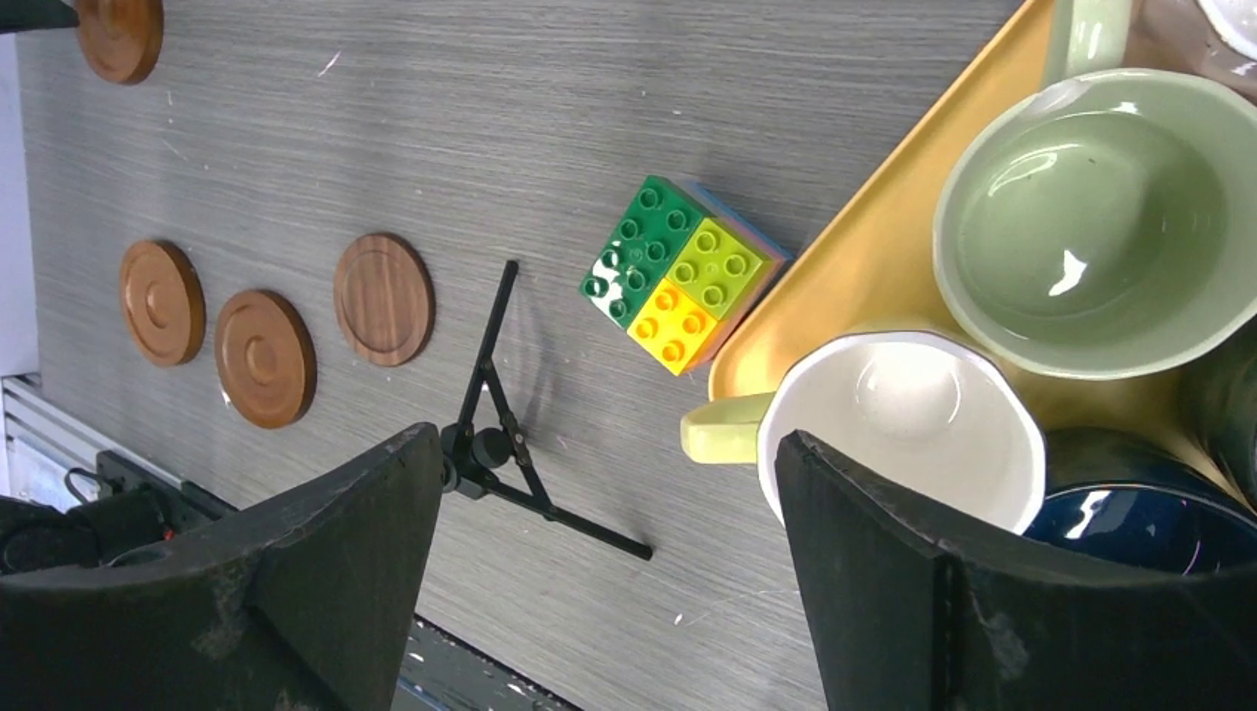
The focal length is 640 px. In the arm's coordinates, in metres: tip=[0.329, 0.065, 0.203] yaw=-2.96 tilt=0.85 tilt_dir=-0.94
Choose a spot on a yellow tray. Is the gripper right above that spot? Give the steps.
Yellow tray: at (857, 282)
Spot straight below the gripper: (781, 355)
Gap right in the image ≈ 0.035 m
Gap up in the image ≈ 0.036 m
Image right, in the arm's axes = (cos(yaw), sin(yaw)) = (cos(-2.96), sin(-2.96)) = (-0.984, -0.181)
Image up, in the arm's axes = (-sin(yaw), cos(yaw)) = (0.181, -0.984)
Move = gap right · image right + gap up · image up = 0.035 · (-0.984, -0.181) + 0.036 · (0.181, -0.984) = (-0.028, -0.042) m
New position = tip + move = (0.329, 0.065) + (-0.028, -0.042) = (0.301, 0.023) m
Distance to move = √((-0.028)² + (-0.042)²) = 0.050 m
Lined up (within 0.02 m)? 0.050 ≥ 0.02, so no
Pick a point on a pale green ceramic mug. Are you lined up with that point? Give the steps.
Pale green ceramic mug: at (1097, 214)
Spot straight below the gripper: (781, 355)
Gap right in the image ≈ 0.124 m
Gap up in the image ≈ 0.064 m
Image right, in the arm's axes = (cos(yaw), sin(yaw)) = (cos(-2.96), sin(-2.96)) = (-0.984, -0.181)
Image up, in the arm's axes = (-sin(yaw), cos(yaw)) = (0.181, -0.984)
Move = gap right · image right + gap up · image up = 0.124 · (-0.984, -0.181) + 0.064 · (0.181, -0.984) = (-0.110, -0.085) m
New position = tip + move = (0.329, 0.065) + (-0.110, -0.085) = (0.219, -0.020) m
Distance to move = √((-0.110)² + (-0.085)²) = 0.139 m
Lined up (within 0.02 m)? 0.139 ≥ 0.02, so no
